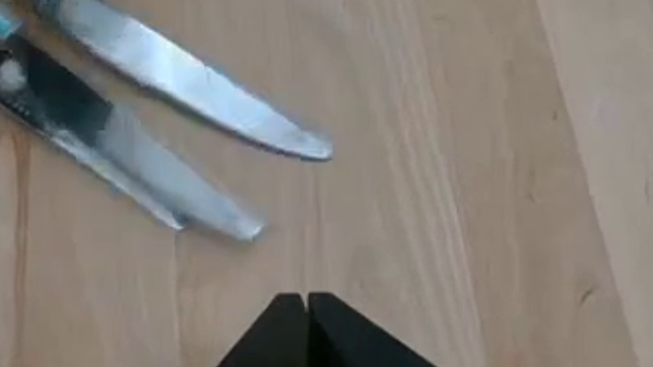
The point at (109, 329) appears at a camera distance of eighteen centimetres.
Of the two, the point at (229, 275) and the point at (153, 21), the one nearest the camera is the point at (229, 275).
In camera coordinates, the point at (43, 7) has a depth of twenty-two centimetres.
The camera sees the point at (187, 53) at a depth of twenty-two centimetres.
Between the point at (555, 203) and the point at (351, 325), the more distant from the lens is the point at (555, 203).
A straight line from the point at (187, 53) to the point at (109, 329) would be ten centimetres long.
